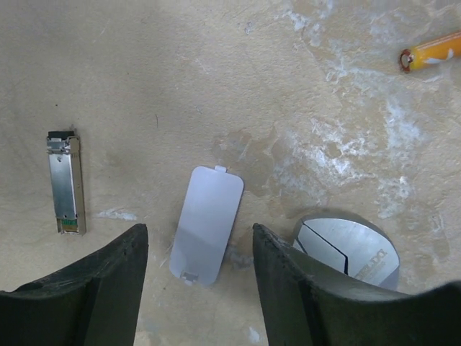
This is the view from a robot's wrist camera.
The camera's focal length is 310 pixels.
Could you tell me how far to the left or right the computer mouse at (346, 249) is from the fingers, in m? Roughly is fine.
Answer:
0.07m to the right
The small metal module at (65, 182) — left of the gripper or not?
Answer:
yes
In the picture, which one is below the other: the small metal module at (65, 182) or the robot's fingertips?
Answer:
the robot's fingertips
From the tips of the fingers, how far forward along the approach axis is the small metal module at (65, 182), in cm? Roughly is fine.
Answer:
3cm
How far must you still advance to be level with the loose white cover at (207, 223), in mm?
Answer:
13mm
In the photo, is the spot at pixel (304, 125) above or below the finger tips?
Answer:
above
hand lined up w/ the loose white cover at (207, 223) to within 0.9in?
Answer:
yes
